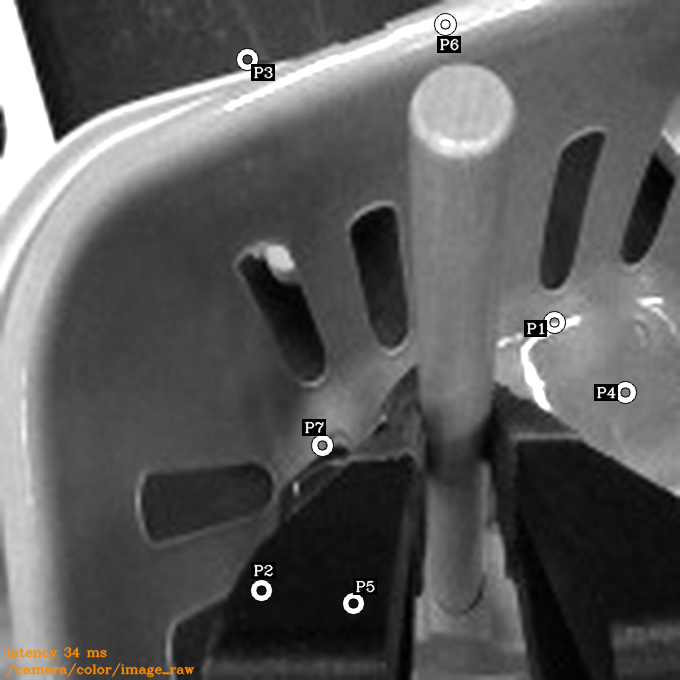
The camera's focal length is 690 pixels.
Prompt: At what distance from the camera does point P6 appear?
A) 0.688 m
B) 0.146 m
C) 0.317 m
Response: B

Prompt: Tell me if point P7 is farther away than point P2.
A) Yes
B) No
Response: A

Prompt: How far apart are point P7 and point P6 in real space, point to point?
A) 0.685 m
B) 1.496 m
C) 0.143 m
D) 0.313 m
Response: C

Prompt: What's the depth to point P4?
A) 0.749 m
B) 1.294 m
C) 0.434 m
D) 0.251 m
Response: D

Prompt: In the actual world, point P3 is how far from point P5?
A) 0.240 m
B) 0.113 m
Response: A

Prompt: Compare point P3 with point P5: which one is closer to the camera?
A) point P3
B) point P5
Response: B

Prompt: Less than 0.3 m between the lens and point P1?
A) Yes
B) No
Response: A

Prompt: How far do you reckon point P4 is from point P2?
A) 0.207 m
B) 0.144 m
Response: A

